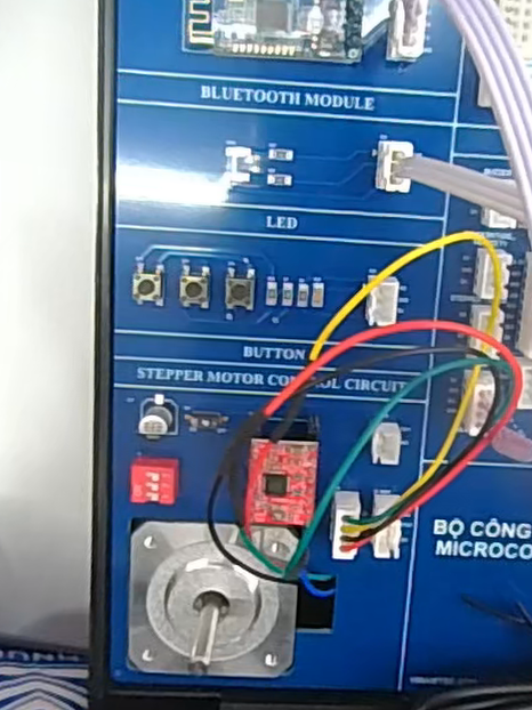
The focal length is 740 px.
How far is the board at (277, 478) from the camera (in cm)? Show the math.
Edge pixels: (281, 440), (281, 527)
Real size ≈ 2.0 cm
Apparent size = 527 - 440 = 87 px
Depth = focal length * real size / apparent size = 740 * 2.0 / 87 = 17.0 cm
